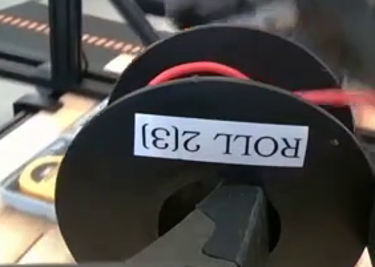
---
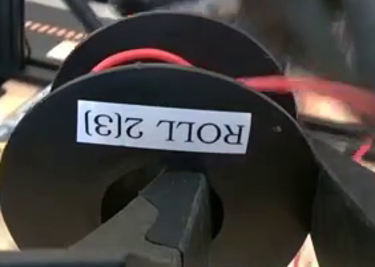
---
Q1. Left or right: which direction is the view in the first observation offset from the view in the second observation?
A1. left

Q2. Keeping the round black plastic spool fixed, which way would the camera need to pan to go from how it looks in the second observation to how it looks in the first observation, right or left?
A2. left

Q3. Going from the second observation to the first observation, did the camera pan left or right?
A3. left

